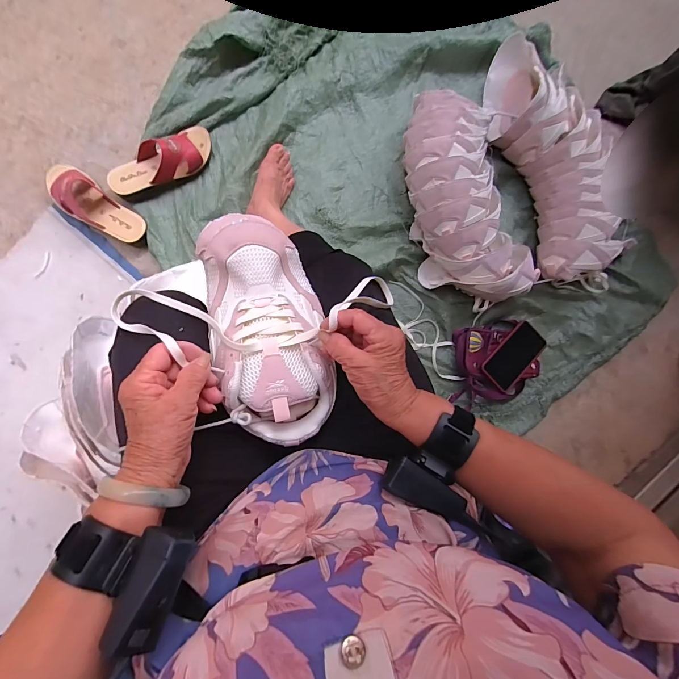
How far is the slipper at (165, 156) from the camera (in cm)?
70.4
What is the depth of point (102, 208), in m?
0.657
